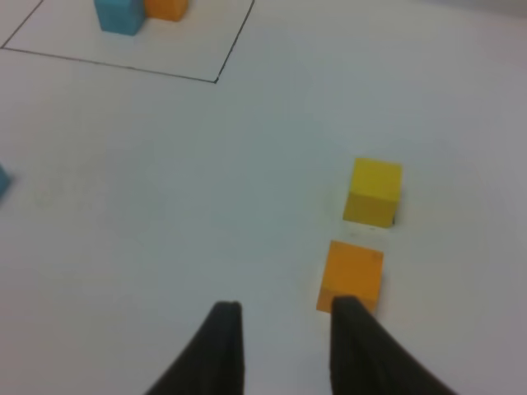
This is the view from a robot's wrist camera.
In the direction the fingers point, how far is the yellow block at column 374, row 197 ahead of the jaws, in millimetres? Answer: 274
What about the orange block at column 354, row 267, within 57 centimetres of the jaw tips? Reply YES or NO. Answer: YES.
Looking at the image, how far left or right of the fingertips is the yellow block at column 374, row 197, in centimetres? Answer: 8.8 right
